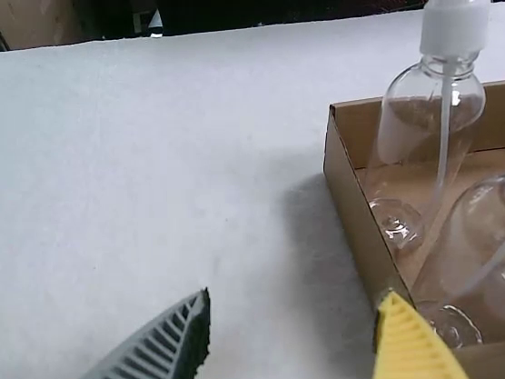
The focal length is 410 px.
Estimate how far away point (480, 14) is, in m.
0.16
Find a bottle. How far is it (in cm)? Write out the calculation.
Location: (432, 104)
Edges: (382, 103), (471, 137)
Span in pixels = sqrt((471 - 382)^2 + (137 - 103)^2) = 95 px
Real span ≈ 4.3 cm
Distance = focal length * real span / span in pixels = 410 * 4.3 / 95 = 18.6 cm
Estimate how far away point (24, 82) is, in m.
0.42
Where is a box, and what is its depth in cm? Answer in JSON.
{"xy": [497, 367], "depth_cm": 17.5}
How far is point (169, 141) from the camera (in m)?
0.34
